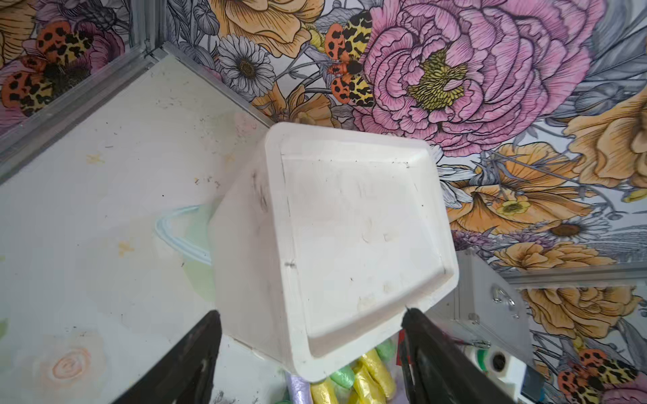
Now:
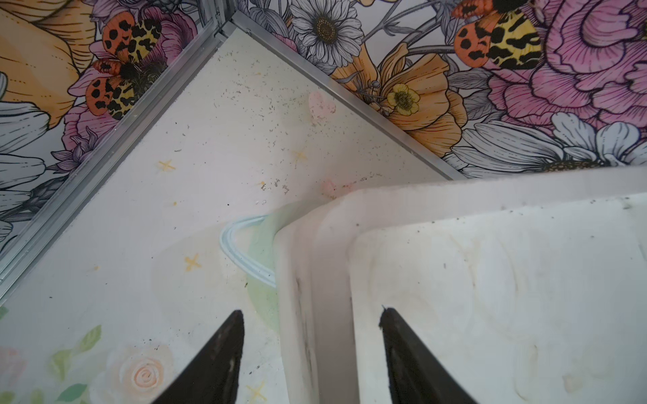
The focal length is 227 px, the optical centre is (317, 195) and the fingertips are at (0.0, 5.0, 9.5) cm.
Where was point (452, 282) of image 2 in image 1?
[333, 190]
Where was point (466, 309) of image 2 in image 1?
[338, 201]
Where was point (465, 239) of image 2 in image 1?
[335, 169]
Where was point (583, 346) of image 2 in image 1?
[392, 221]
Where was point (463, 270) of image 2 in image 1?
[335, 183]
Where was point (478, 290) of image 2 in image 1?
[343, 193]
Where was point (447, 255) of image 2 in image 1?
[327, 175]
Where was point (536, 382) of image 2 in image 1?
[371, 236]
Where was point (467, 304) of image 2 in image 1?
[338, 199]
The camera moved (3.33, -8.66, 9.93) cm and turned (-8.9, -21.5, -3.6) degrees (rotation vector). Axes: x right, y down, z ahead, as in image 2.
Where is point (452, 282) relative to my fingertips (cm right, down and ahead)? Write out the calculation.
Same point in image 1: (333, 190)
Lens distortion: small
With the camera's turn undone = (333, 190) rotated by (8.9, 21.5, 3.6) degrees = (428, 156)
Shift in y = 156 - 282 = -126 px
Pixels from centre = 156 - 195 = -39 px
Depth = (focal length · move down - pixels from centre · move ahead) / shift = (227 · (-8.66) - (-39) · 9.93) / (-126) = (-1965.82 - (-387.27)) / (-126) = -1578.55 / (-126) = 12.5 cm
Right of the camera ≈ 7.4 cm
Down from the camera ≈ 4.5 cm
Offset = (right, down, depth) - fingertips = (7.4, 4.5, 12.5) - (0.0, 5.0, 9.5) = (7.4, -0.5, 3.0) cm
Would closing now pinch that exact spot? no
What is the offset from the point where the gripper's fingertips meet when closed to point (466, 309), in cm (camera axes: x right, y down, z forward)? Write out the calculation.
Same point in image 1: (338, 201)
Lens distortion: small
With the camera's turn undone = (338, 201) rotated by (8.9, 21.5, 3.6) degrees = (433, 168)
Shift in y = 168 - 309 = -141 px
Pixels from centre = 168 - 195 = -27 px
Depth = (focal length · move down - pixels from centre · move ahead) / shift = (227 · (-8.66) - (-27) · 9.93) / (-141) = (-1965.82 - (-268.11)) / (-141) = -1697.71 / (-141) = 12.0 cm
Right of the camera ≈ 7.9 cm
Down from the camera ≈ 5.7 cm
Offset = (right, down, depth) - fingertips = (7.9, 5.7, 12.0) - (0.0, 5.0, 9.5) = (7.9, 0.7, 2.5) cm
Would closing now pinch that exact spot? no
